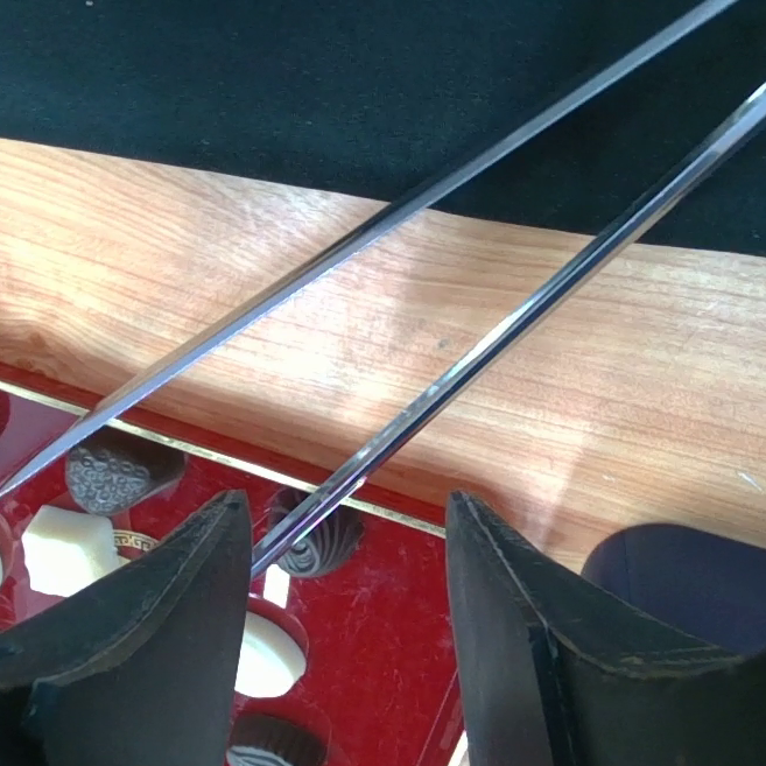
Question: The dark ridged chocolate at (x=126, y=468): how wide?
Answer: 0.031 m

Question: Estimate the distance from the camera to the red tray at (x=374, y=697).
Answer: 0.259 m

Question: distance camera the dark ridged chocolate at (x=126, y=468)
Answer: 0.221 m

